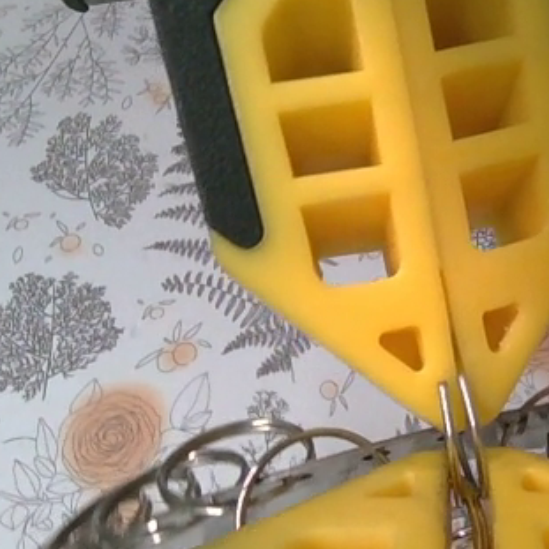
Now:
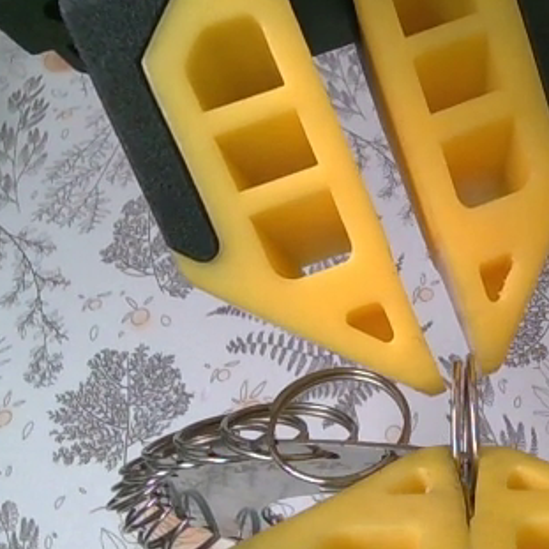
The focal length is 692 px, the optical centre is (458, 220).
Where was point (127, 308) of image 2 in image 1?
[57, 232]
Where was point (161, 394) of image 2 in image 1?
[88, 326]
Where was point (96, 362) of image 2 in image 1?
[18, 286]
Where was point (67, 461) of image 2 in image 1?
out of view
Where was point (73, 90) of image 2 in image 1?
out of view
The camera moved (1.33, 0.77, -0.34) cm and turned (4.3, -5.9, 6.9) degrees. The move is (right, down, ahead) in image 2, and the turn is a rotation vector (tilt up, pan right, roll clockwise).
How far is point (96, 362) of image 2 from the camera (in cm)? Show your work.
Match in image 1: (18, 286)
Lens distortion: too large to triangulate
Depth ≈ 33.1 cm
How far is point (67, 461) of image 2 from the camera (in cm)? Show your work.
Match in image 1: out of view, so can't triangulate
Depth ≈ 30.3 cm
